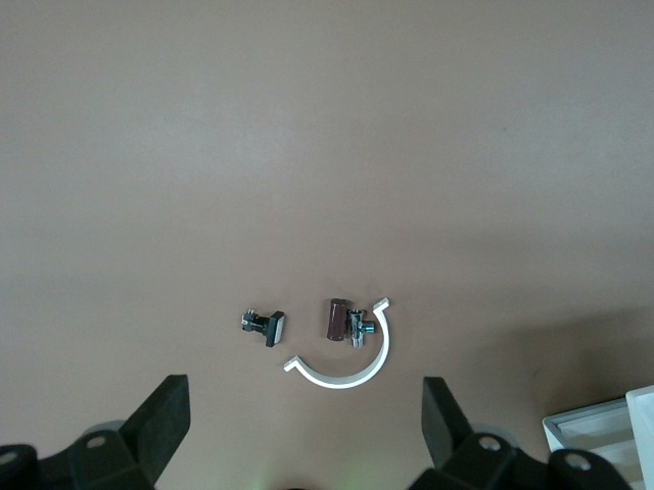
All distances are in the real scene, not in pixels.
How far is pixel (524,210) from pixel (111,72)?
653 mm
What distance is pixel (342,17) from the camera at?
558 mm
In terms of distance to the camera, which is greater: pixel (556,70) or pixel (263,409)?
pixel (263,409)
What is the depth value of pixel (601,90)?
553 mm
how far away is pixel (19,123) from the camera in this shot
612 mm
